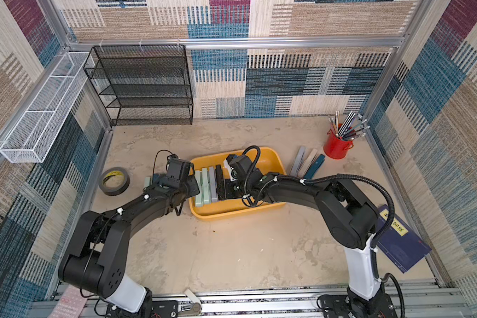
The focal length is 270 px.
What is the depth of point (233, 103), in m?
1.21
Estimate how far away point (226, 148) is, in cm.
112.9
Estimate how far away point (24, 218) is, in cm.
75.4
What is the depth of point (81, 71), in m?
0.85
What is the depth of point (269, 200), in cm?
72.0
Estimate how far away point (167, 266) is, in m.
0.84
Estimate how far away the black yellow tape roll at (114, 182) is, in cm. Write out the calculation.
Endpoints: (98, 182), (129, 182)
Actual size ≈ 11.6 cm
Size in the image = 129 - 98 = 31 px
Distance = focal length · actual size / size in the image = 270 · 11.6 / 31 = 101.0 cm
